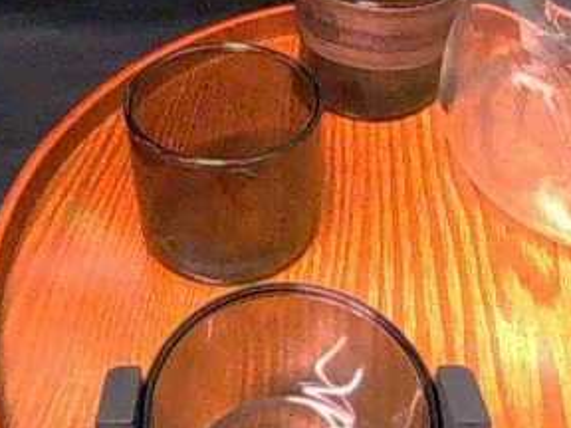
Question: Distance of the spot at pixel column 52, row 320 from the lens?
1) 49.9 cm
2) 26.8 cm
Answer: 2

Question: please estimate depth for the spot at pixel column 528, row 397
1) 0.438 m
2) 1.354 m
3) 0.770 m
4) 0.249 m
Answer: 4

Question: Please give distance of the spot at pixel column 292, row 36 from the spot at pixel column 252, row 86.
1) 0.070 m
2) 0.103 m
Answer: 2

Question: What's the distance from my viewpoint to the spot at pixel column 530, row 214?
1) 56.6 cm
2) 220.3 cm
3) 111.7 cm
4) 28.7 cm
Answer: 4

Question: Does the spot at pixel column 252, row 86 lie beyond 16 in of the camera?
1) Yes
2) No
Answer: 2

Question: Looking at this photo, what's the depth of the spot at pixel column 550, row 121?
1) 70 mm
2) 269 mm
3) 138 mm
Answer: 2

